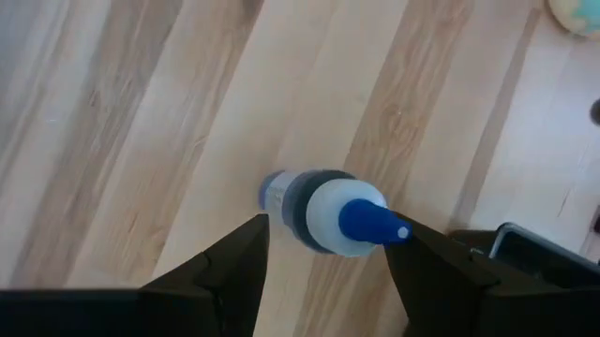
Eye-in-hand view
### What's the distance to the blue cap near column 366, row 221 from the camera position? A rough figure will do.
Depth: 9 centimeters.

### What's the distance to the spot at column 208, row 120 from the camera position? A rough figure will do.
Depth: 19 centimeters.

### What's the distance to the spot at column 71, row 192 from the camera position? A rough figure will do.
Depth: 18 centimeters.

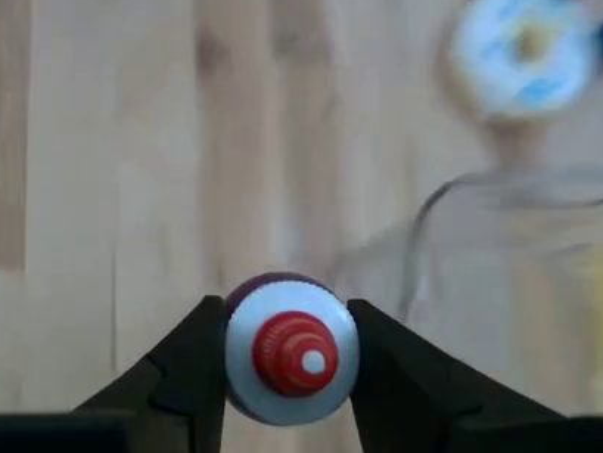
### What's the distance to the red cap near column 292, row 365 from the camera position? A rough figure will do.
Depth: 8 centimeters.

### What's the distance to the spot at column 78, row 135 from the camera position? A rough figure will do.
Depth: 24 centimeters.

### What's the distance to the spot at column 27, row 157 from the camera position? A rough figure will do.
Depth: 23 centimeters.

